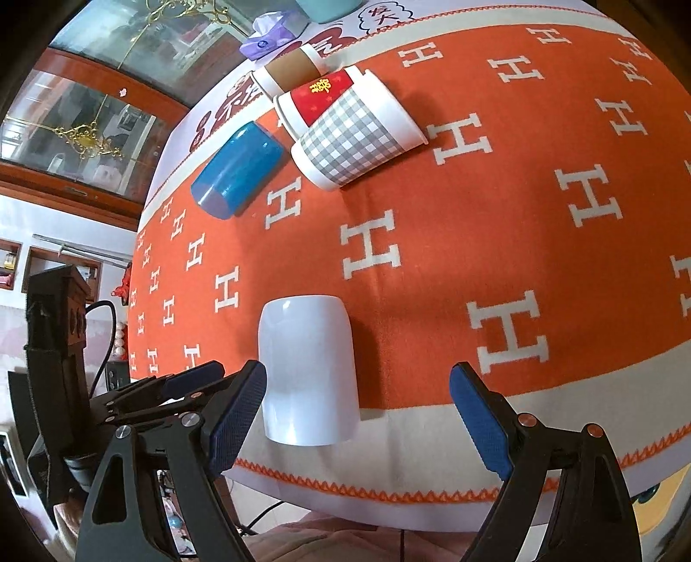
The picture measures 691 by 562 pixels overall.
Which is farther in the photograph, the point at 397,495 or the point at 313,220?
the point at 313,220

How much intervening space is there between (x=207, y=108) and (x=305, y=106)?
1.800 feet

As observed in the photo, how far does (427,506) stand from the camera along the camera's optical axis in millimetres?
148

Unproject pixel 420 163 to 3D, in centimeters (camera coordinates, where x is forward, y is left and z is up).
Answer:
(18.8, -5.1, 10.7)

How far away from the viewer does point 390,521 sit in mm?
157

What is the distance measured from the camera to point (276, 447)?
218mm

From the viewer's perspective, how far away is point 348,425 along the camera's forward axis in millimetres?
154

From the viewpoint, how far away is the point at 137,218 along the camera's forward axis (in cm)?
100.9

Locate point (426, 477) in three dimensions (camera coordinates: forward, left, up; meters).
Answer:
(0.153, -0.050, -0.128)

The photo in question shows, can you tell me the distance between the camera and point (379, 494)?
0.166m

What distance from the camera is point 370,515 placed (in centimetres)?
16.6

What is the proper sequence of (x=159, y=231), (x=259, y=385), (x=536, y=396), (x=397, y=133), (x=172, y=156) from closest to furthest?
1. (x=259, y=385)
2. (x=536, y=396)
3. (x=397, y=133)
4. (x=159, y=231)
5. (x=172, y=156)

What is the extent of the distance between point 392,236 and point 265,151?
16.7cm

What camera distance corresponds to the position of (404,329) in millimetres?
178

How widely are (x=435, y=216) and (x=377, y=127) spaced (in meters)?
0.075

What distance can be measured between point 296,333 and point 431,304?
8.9 centimetres

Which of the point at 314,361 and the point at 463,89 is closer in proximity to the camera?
the point at 314,361

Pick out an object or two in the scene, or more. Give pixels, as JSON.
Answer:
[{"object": "brown-sleeved cup", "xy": [289, 71]}]
